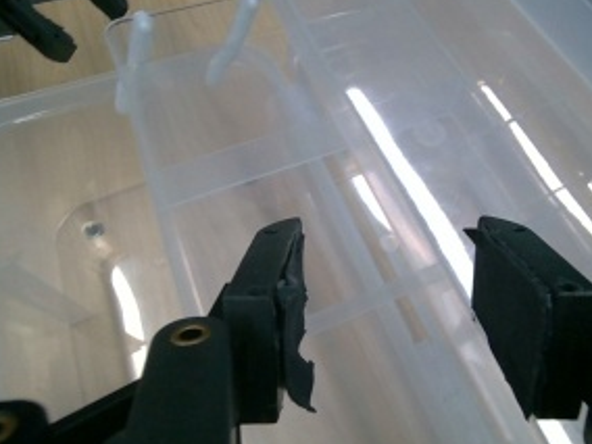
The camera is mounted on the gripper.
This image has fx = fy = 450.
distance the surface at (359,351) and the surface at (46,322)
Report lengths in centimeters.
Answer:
21.2 centimeters.
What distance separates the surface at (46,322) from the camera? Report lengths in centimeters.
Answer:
32.6 centimeters.
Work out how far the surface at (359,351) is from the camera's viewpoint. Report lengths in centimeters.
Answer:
30.2 centimeters.
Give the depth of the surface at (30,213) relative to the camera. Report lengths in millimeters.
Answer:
369 millimeters.
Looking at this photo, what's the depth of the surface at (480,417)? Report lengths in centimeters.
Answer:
27.7 centimeters.
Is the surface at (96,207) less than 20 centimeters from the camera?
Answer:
No.
